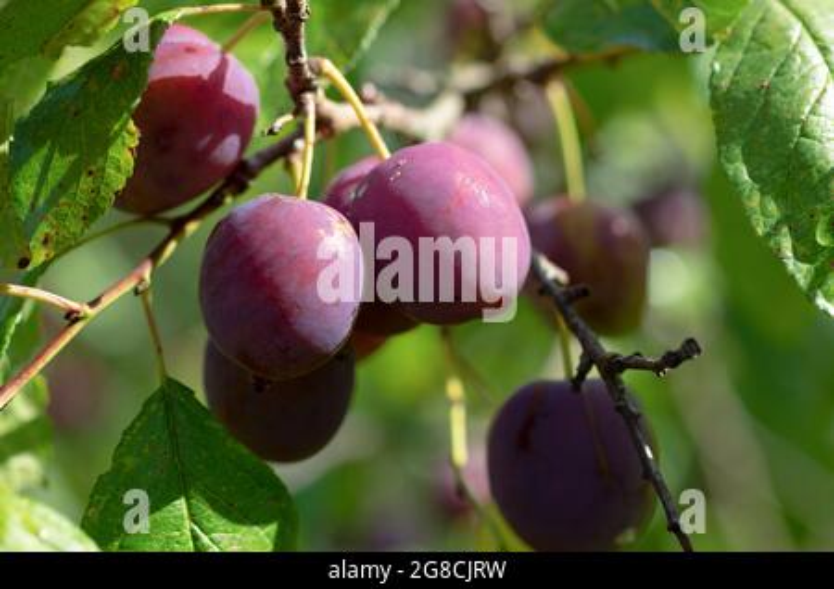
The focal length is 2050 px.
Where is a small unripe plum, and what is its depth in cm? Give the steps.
Position in the image: (189, 123)
Opposite edges: (158, 212), (214, 43)
Span in pixels = √((214 - 158)² + (212 - 43)²) = 178 px
True span ≈ 3.8 cm
Depth = focal length · true span / span in pixels = 2050 · 3.8 / 178 = 43.8 cm
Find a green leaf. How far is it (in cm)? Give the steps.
Position in the image: (189, 486)
Opposite edges: (113, 460), (295, 521)
Span in pixels = √((295 - 113)² + (521 - 460)²) = 192 px
True span ≈ 4.2 cm
Depth = focal length · true span / span in pixels = 2050 · 4.2 / 192 = 44.8 cm
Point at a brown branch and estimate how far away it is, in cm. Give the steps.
Position in the image: (618, 386)
Opposite edges: (536, 252), (692, 549)
Span in pixels = √((692 - 536)² + (549 - 252)²) = 335 px
True span ≈ 6.9 cm
Depth = focal length · true span / span in pixels = 2050 · 6.9 / 335 = 42.2 cm
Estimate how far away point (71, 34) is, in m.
0.43
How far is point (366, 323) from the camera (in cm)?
43.9
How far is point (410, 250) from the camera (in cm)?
40.9
